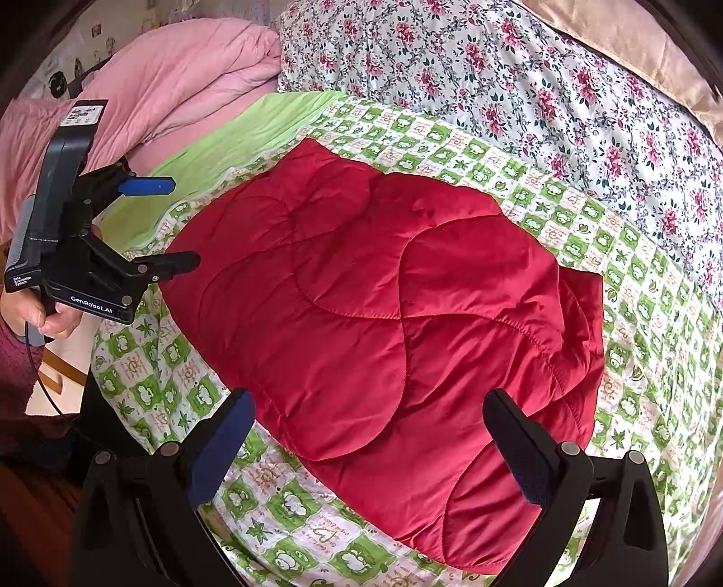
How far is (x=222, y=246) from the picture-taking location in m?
0.26

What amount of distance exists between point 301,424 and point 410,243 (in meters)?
0.17

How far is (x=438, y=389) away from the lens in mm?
170

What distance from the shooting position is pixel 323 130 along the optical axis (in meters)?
0.53

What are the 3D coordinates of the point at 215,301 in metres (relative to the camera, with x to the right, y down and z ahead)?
(-0.140, -0.007, 0.230)

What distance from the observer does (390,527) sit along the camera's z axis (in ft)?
0.47

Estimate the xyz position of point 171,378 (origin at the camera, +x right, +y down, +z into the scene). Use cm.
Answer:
(-25.0, 8.8, 28.5)

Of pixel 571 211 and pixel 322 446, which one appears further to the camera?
pixel 571 211

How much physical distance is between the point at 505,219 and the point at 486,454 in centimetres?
22.1

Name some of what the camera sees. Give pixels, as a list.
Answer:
- pink blanket [181, 77]

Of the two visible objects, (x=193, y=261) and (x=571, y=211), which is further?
(x=571, y=211)

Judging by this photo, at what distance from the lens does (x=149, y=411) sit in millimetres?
268

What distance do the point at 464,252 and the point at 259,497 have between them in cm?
29.5

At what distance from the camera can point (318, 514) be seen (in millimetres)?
189

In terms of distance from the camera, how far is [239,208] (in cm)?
28.9

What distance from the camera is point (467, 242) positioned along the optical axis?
0.23 meters

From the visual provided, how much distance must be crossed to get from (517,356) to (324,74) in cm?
75.1

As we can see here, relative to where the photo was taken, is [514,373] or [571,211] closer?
[514,373]
